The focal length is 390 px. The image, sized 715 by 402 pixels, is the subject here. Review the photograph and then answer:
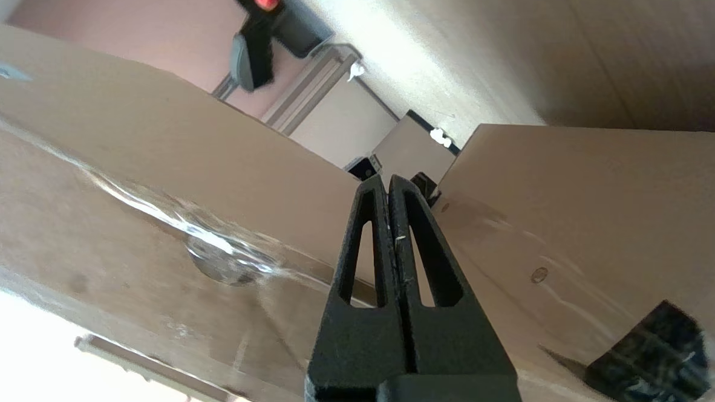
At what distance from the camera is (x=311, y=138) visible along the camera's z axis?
1.267 meters

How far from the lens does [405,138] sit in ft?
3.200

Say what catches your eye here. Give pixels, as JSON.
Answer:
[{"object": "box wall", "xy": [600, 224]}]

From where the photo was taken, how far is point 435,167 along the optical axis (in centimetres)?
94.0

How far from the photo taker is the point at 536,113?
453 mm

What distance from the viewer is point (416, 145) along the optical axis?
37.97 inches
